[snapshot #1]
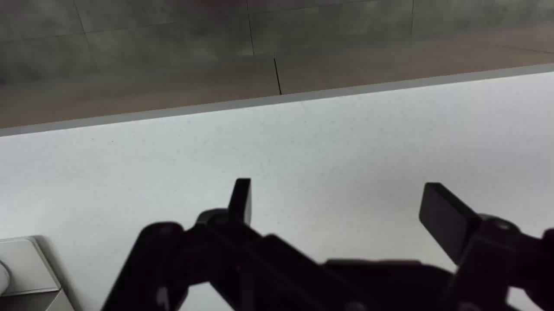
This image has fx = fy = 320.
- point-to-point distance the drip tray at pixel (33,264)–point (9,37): 112 centimeters.
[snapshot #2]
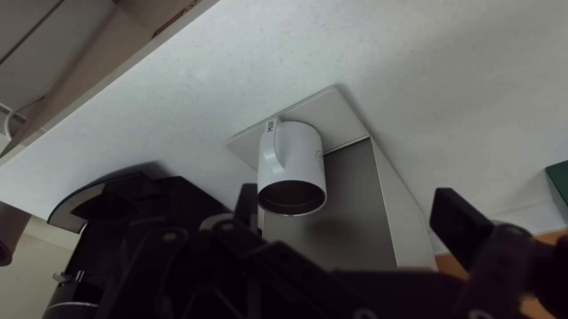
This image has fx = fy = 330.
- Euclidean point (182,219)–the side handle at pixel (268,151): 25 centimeters.
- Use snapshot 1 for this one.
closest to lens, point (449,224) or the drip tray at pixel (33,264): Point (449,224).
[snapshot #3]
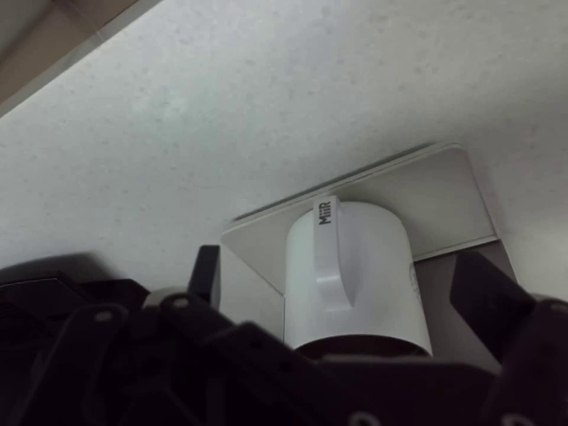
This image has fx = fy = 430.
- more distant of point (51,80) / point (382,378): Point (51,80).
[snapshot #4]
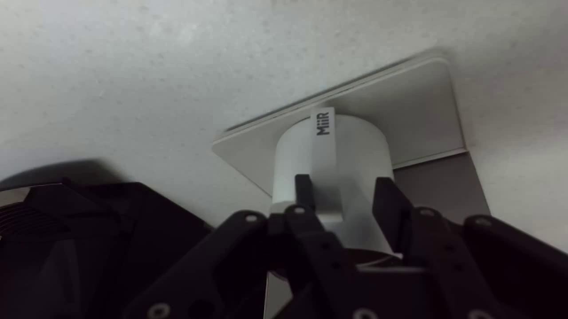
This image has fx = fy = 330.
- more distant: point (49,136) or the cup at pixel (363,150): Point (49,136).
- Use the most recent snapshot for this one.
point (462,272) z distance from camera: 9 centimeters.
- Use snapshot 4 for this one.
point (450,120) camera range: 23 centimeters.
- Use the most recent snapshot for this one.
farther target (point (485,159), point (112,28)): Point (485,159).
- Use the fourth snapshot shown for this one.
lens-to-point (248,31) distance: 20 centimeters.
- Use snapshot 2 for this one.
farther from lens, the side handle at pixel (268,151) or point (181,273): The side handle at pixel (268,151).
